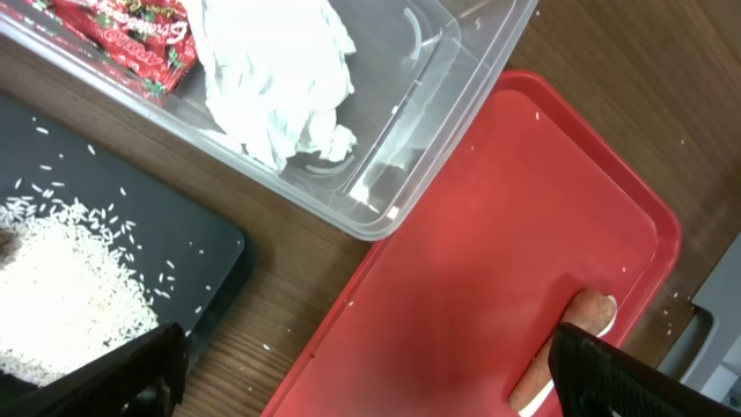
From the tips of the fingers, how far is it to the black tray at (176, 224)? The fingertips are 22.8cm from the black tray.
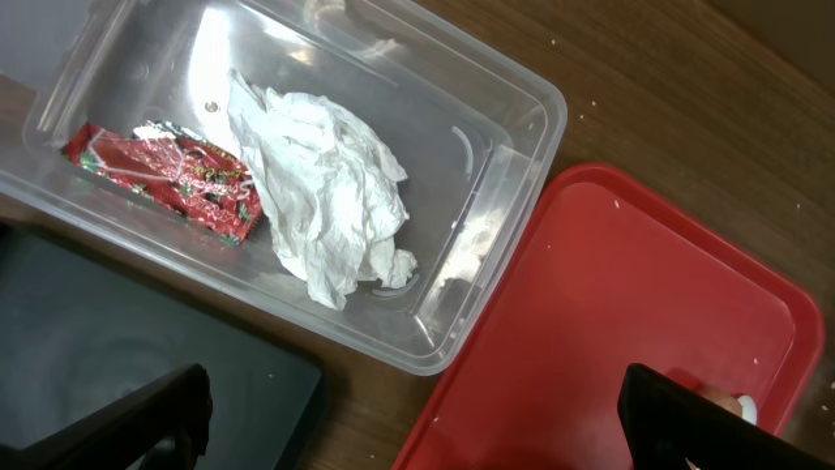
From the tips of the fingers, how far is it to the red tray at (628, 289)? The fingertips are 32.6cm from the red tray.
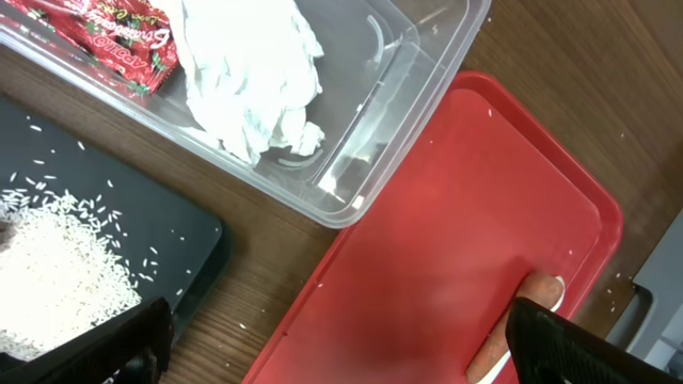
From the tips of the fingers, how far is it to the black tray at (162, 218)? The fingertips are 23.0cm from the black tray.
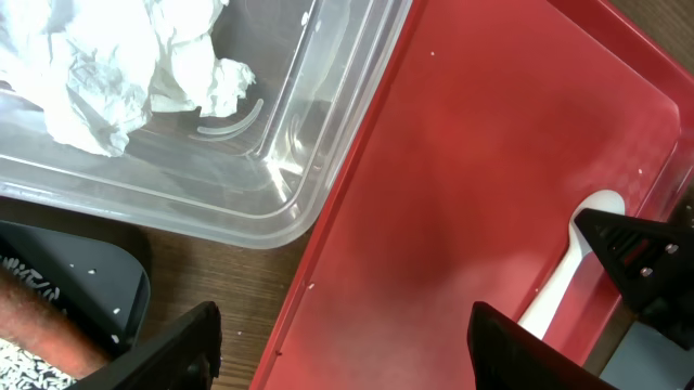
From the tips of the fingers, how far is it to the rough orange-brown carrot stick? The fingertips are 18.3cm from the rough orange-brown carrot stick.
